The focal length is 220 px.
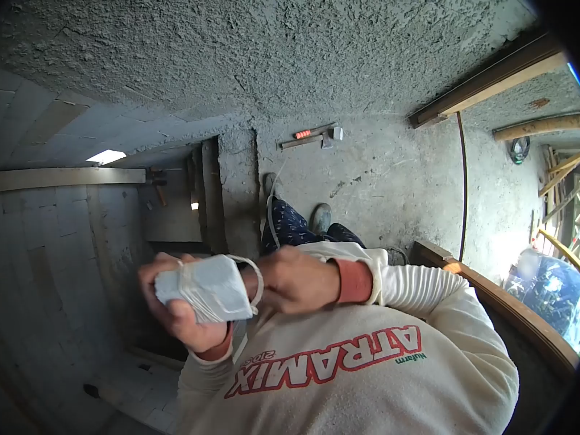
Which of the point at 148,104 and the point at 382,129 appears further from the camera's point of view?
the point at 382,129

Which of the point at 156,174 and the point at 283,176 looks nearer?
the point at 283,176

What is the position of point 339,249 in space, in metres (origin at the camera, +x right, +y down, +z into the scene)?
(0.113, 0.072, 0.497)

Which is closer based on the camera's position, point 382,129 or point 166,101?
point 166,101

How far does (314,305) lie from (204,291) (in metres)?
0.152

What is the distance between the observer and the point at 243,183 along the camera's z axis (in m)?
1.436

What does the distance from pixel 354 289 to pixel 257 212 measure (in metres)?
1.229

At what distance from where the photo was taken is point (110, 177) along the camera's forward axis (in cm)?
151.8

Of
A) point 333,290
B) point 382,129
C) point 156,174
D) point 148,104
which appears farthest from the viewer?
point 156,174

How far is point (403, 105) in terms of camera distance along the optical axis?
1069 millimetres

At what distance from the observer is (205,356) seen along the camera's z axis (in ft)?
0.838

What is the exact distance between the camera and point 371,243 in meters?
1.399

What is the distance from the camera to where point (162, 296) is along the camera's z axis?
15.5 centimetres

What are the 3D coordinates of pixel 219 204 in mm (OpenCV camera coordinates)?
(-501, -92, 1526)

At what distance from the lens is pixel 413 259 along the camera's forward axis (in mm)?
1160

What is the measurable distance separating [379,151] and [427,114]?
0.420 meters

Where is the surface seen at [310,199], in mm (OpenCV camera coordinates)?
(127, -112, 1404)

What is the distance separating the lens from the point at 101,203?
178.6 centimetres

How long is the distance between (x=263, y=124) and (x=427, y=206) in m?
1.223

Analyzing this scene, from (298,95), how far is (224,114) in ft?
1.467

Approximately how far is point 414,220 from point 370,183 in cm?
40.7

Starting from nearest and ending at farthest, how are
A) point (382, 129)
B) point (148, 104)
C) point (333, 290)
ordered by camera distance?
point (333, 290) → point (148, 104) → point (382, 129)

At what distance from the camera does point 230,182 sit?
1.451 metres
